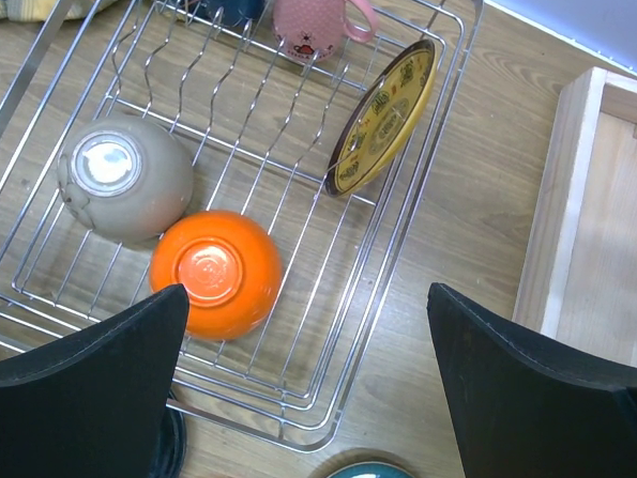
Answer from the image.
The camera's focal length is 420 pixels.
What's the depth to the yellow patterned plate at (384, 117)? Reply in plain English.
Relative to the camera, the yellow patterned plate at (384, 117) sits at a depth of 343mm.
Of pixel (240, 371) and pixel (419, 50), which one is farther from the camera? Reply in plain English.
In this photo, of pixel (419, 50) and pixel (240, 371), the more distant one is pixel (240, 371).
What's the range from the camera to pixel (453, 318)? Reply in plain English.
From where the picture was taken, pixel (453, 318) is about 120mm away.
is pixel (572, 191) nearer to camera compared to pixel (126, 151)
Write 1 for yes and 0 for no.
0
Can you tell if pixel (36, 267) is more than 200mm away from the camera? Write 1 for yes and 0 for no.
1
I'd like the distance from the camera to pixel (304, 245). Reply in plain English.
Relative to the camera, pixel (304, 245) sits at a depth of 423mm.
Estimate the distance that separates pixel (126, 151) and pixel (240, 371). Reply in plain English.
Straight-line distance, pixel (126, 151) to pixel (240, 371): 222mm.
